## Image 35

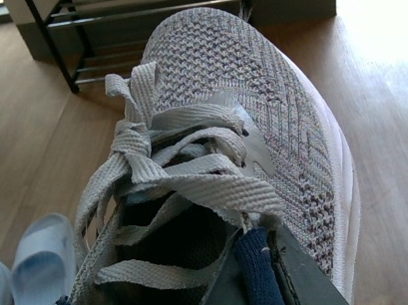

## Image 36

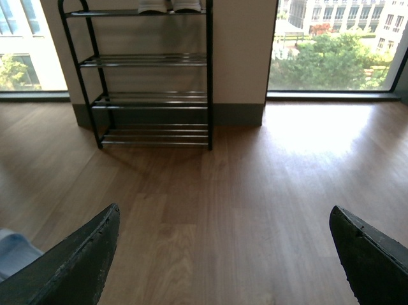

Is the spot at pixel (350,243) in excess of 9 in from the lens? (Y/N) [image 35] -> N
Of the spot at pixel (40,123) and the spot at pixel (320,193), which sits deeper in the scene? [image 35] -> Measured from the camera, the farther of the spot at pixel (40,123) and the spot at pixel (320,193) is the spot at pixel (40,123).
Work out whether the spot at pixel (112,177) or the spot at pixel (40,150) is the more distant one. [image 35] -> For the spot at pixel (112,177) versus the spot at pixel (40,150), the deeper object is the spot at pixel (40,150).
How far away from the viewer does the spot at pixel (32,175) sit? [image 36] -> Judging by eye, the spot at pixel (32,175) is 36.0 in from the camera.
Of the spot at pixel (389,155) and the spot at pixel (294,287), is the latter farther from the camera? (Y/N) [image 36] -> N
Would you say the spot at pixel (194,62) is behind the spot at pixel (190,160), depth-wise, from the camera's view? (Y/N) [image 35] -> Y
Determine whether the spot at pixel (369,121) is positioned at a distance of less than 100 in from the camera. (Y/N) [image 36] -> Y
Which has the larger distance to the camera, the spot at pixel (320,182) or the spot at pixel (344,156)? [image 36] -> From the camera's viewpoint, the farther of the spot at pixel (320,182) and the spot at pixel (344,156) is the spot at pixel (344,156).
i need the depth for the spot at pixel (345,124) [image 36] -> The spot at pixel (345,124) is at a depth of 50.1 in.
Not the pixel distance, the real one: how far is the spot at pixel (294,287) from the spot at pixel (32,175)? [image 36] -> A straight line from the spot at pixel (294,287) to the spot at pixel (32,175) would be 36.4 in long.
